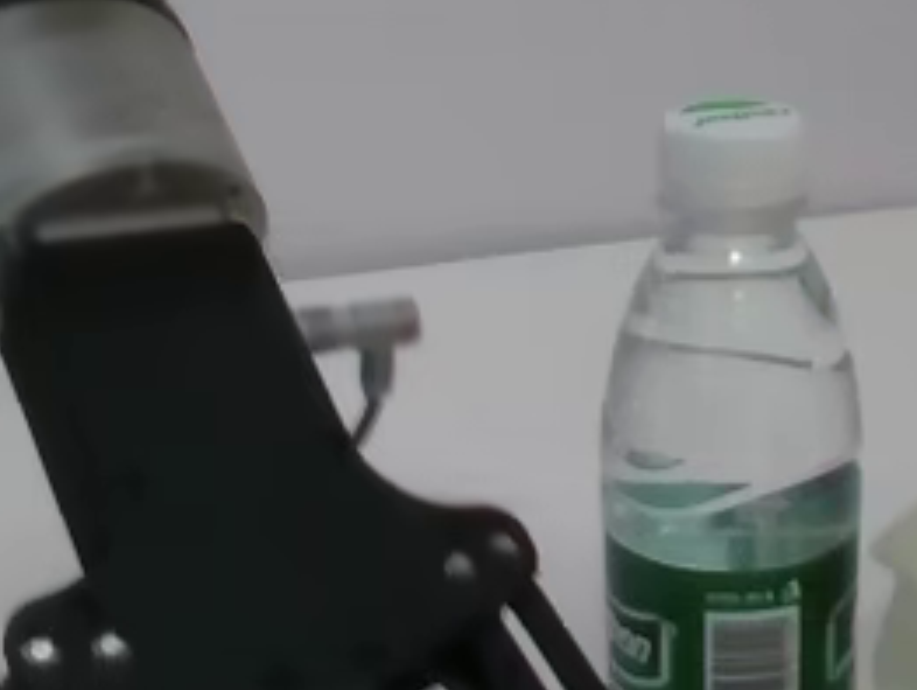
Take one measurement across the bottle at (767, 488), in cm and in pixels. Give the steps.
Physical size: about 5.7 cm
Opposite edges: (603, 488), (859, 488)
Size in pixels = 859 - 603 = 256 px
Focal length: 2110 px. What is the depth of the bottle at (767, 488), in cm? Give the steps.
Distance = focal length * physical size / size in pixels = 2110 * 5.7 / 256 = 47.0 cm
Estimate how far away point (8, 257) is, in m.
0.372
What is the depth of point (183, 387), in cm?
35.9
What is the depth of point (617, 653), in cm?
48.4
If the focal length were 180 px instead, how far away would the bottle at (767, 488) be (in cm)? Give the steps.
Distance = focal length * physical size / size in pixels = 180 * 5.7 / 256 = 4.0 cm
